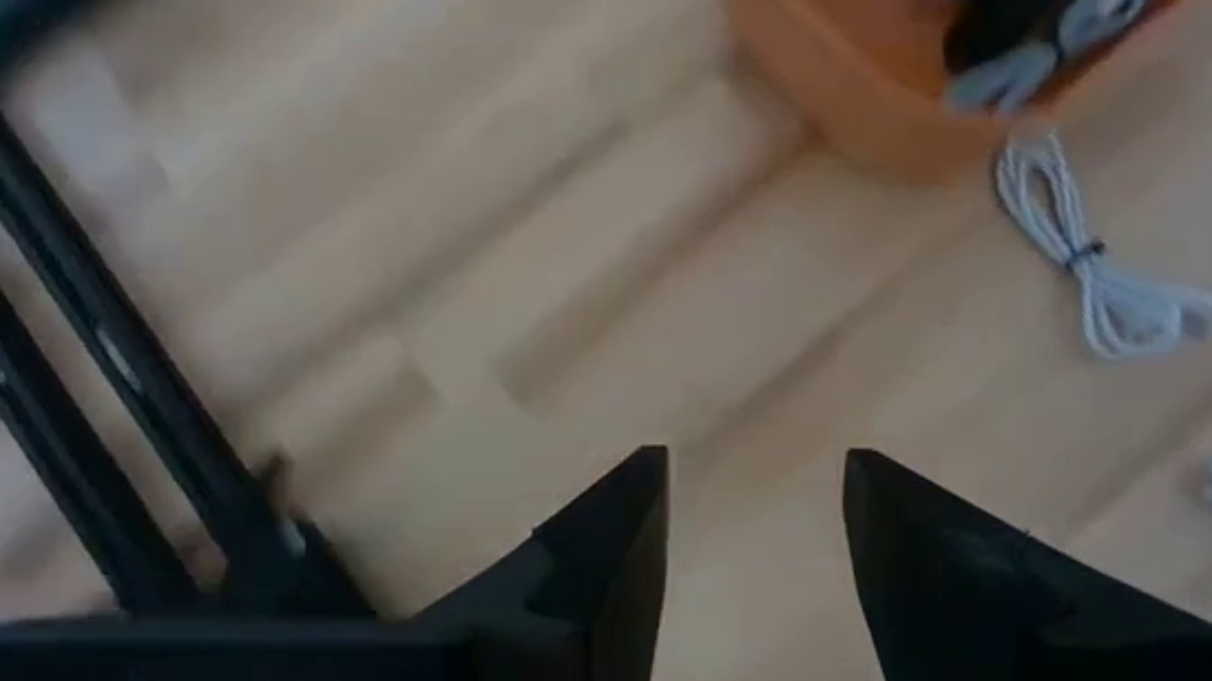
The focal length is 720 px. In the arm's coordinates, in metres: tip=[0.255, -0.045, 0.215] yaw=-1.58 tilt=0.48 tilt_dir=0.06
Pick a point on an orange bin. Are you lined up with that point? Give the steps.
Orange bin: at (854, 14)
Where the gripper would land: (739, 462)
Gap right in the image ≈ 0.058 m
Gap up in the image ≈ 0.218 m
Image right, in the arm's axes = (cos(yaw), sin(yaw)) = (cos(-1.58), sin(-1.58)) = (-0.009, -1.000)
Image up, in the arm's axes = (-sin(yaw), cos(yaw)) = (1.000, -0.009)
Move = gap right × image right + gap up × image up = 0.058 × (-0.009, -1.000) + 0.218 × (1.000, -0.009) = (0.217, -0.060) m
Goal = tip + move = (0.255, -0.045) + (0.217, -0.060) = (0.472, -0.105) m
Distance to move = √(0.217² + (-0.060)²) = 0.225 m
Lined up (within 0.02 m)? 0.225 ≥ 0.02, so no
